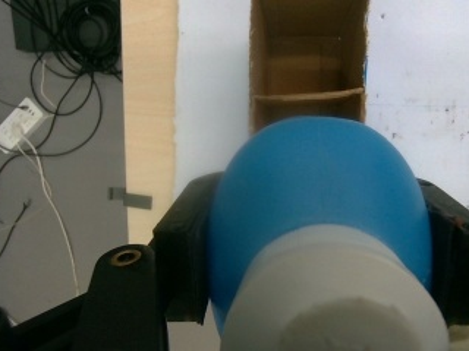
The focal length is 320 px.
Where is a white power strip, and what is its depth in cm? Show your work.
Position in the image: (15, 122)
Endpoints: (9, 115), (29, 135)
Size in the image = √((29 − 9)² + (135 − 115)²) = 28 px
Physical size ≈ 10.4 cm
Depth = focal length × physical size ÷ size in the image = 320 × 10.4 ÷ 28 = 118.9 cm
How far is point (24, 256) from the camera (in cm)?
129.6
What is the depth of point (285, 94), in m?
0.434
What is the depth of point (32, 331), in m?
0.061
